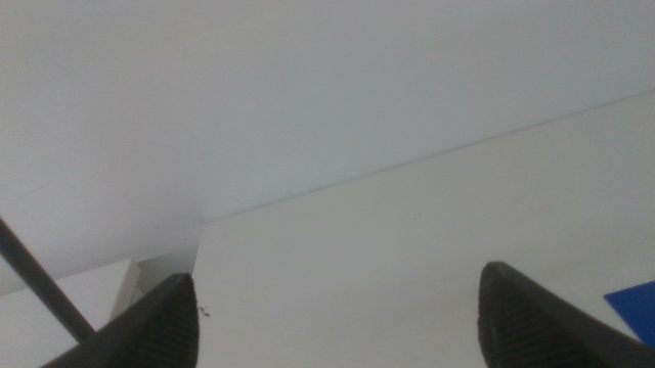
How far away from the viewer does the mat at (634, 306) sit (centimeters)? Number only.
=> 37.8
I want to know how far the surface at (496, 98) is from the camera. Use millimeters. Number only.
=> 640
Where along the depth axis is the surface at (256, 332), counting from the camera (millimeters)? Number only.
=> 492
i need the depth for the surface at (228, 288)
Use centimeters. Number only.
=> 56.6
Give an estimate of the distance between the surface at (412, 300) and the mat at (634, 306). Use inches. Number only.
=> 7.4
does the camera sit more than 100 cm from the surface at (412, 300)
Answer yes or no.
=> no
